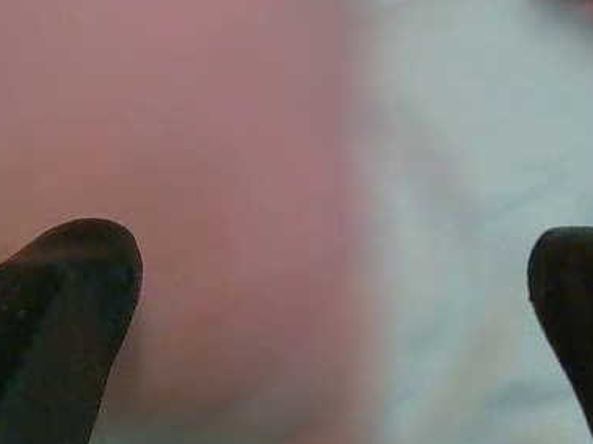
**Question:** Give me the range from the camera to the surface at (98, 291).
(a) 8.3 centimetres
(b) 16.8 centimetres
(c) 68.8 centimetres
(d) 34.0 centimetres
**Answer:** a

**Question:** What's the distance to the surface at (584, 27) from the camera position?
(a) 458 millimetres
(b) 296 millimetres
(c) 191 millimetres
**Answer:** b

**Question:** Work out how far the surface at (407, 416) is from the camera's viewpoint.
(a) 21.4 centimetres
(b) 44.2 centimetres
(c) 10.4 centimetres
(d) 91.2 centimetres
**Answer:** a

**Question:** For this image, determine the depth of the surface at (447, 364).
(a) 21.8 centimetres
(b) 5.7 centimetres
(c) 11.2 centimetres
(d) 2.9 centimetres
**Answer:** a

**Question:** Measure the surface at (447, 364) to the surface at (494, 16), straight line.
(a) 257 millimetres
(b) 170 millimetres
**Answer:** b

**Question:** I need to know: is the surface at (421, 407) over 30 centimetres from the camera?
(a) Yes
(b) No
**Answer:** b

